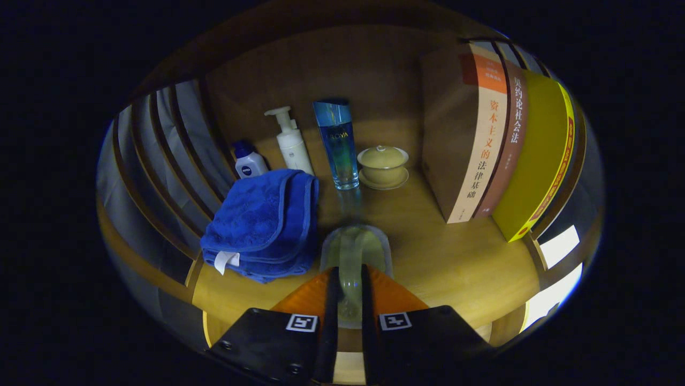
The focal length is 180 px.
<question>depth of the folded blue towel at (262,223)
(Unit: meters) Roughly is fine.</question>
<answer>Close to 0.19 meters.</answer>
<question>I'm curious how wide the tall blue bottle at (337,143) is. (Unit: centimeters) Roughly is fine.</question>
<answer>Probably around 5 centimeters.</answer>
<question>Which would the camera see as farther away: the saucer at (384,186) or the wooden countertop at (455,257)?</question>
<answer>The saucer sits farther back.</answer>
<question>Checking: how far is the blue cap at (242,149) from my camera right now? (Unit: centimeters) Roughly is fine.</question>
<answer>It's roughly 29 centimeters from the lens.</answer>
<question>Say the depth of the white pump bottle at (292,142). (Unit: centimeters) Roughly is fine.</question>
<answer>Roughly 28 centimeters.</answer>
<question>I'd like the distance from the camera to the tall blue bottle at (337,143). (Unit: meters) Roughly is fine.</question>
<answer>It's roughly 0.25 meters from the lens.</answer>
